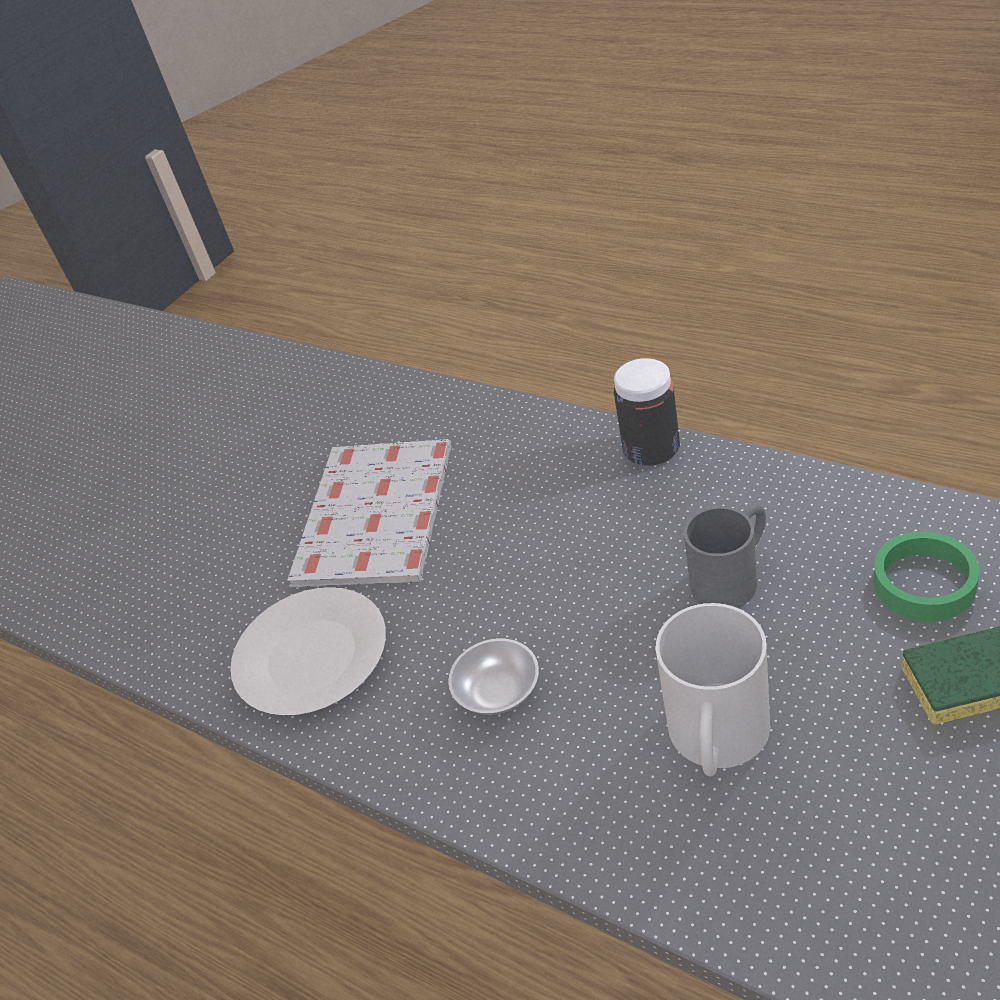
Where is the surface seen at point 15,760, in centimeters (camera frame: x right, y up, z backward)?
(-91.4, -49.1, -208.5)

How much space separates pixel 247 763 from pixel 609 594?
42.69 inches

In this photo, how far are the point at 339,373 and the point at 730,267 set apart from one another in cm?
157.8

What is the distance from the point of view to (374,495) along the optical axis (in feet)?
4.238

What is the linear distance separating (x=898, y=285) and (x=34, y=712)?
6.944 feet

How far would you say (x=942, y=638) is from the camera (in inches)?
39.83

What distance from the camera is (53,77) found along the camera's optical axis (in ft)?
8.963

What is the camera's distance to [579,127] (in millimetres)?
3524

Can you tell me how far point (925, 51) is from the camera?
343.8cm

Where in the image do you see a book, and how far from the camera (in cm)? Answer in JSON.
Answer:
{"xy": [372, 515], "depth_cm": 126.7}

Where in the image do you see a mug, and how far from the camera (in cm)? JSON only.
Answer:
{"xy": [724, 569], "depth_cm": 104.3}

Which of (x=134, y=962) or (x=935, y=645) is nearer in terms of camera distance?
(x=935, y=645)

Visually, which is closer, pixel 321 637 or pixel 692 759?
pixel 692 759

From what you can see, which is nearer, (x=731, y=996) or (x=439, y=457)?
(x=439, y=457)

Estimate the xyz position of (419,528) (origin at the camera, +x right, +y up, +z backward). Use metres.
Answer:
(-0.090, -0.032, -1.236)

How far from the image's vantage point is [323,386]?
1.490 m

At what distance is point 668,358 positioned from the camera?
8.464 feet

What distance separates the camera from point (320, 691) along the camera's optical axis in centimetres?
109.9

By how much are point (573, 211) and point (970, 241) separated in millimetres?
1062
